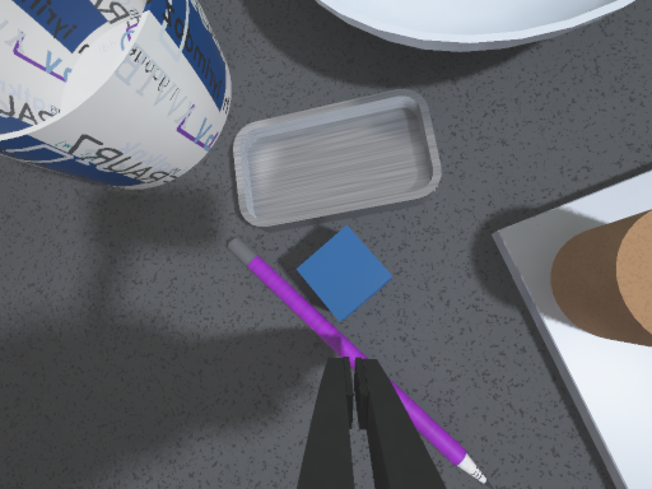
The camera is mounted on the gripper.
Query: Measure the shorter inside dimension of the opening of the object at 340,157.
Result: around 4.4 centimetres
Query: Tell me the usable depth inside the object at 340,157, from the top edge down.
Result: around 1.0 centimetres
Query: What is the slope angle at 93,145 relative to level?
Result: around 88 degrees
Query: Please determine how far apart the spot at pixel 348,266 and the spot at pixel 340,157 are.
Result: around 5.9 centimetres
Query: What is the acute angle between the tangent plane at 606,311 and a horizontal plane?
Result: around 90 degrees
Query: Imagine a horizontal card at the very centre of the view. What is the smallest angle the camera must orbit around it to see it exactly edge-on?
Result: around 77 degrees
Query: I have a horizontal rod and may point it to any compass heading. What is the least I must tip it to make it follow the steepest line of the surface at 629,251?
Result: around 0 degrees
